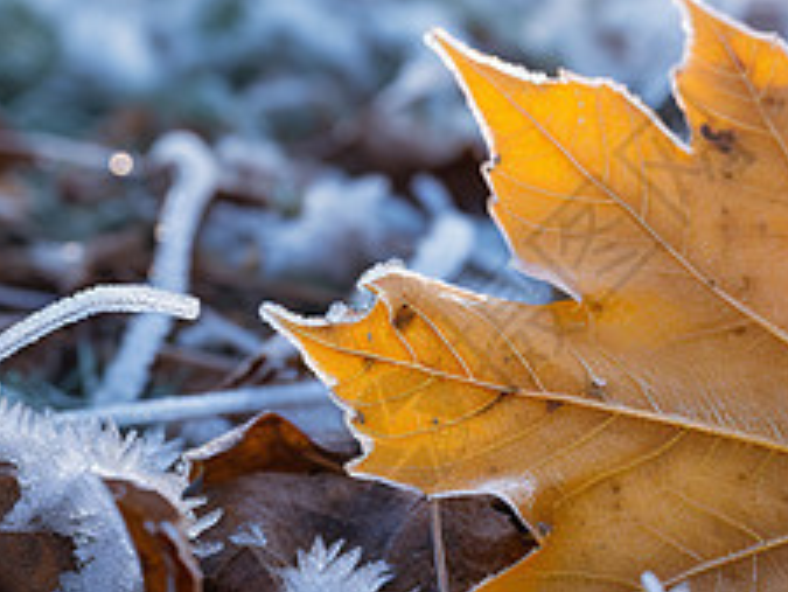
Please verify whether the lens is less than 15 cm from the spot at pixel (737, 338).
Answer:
no
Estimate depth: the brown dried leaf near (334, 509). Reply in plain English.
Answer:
The brown dried leaf near (334, 509) sits 24.4 cm from the camera.
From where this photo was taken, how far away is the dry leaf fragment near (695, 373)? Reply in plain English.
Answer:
The camera's distance to the dry leaf fragment near (695, 373) comes out to 23.0 cm.
